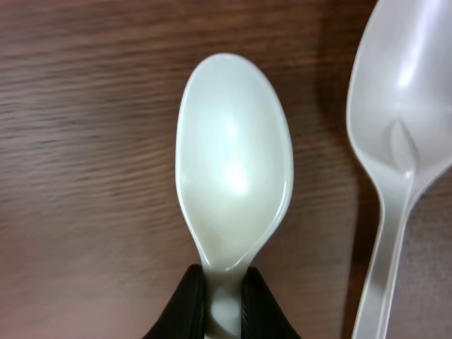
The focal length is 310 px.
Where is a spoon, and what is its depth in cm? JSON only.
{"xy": [233, 137], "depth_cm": 8.8}
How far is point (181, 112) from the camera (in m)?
0.091
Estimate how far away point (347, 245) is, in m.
0.100
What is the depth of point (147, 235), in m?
0.102
